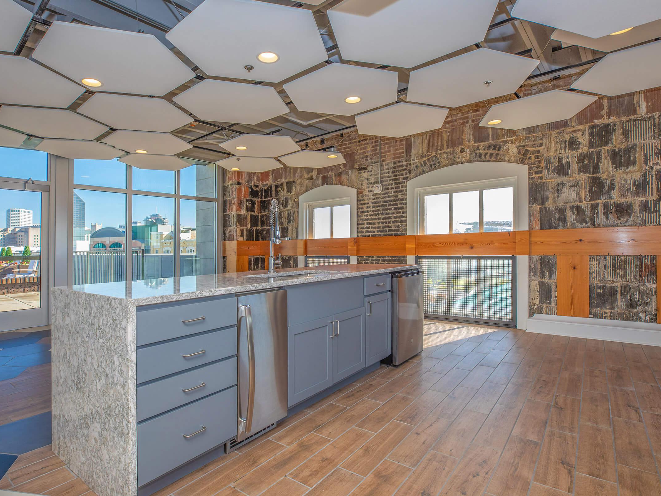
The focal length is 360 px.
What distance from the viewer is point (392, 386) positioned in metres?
2.80

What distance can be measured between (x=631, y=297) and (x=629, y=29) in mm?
2843

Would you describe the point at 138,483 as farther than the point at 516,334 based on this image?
No

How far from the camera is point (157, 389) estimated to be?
153 cm

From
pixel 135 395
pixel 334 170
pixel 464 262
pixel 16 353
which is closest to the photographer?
pixel 135 395

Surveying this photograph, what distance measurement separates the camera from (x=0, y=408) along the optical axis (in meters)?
2.50

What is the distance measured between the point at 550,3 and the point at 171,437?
10.5 feet

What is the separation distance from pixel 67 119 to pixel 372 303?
391 centimetres

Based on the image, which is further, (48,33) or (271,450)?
(48,33)

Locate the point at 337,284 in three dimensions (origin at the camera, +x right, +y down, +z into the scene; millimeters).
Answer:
(53, 264, 2580)

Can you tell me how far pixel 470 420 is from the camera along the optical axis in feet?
7.28

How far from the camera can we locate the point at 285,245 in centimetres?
747

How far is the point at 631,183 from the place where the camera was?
405 cm

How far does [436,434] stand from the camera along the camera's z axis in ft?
6.76

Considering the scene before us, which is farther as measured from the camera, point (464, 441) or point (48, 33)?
point (48, 33)

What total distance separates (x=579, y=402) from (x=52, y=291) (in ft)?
10.9

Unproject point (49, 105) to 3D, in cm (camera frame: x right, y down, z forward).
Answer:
(-281, -143, 362)

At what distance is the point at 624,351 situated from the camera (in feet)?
11.9

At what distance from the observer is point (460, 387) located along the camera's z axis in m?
2.76

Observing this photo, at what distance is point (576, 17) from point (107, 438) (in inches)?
141

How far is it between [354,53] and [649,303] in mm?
4189

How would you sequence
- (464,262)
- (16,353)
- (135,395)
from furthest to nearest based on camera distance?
(464,262) → (16,353) → (135,395)

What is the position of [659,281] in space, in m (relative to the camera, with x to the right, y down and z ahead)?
(3.66, 0.37, 3.95)
